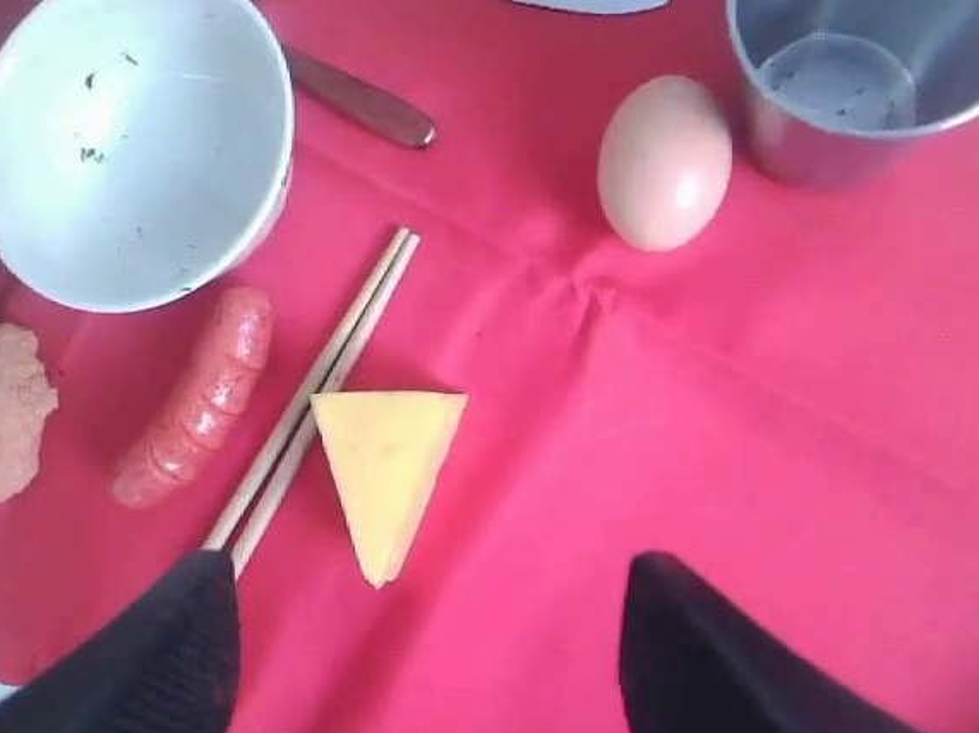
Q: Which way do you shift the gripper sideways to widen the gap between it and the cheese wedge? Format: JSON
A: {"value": "right"}
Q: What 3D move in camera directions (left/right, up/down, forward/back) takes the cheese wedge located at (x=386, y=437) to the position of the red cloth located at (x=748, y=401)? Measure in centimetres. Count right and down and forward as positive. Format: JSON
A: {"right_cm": 12.3, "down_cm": -1.2, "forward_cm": 0.3}
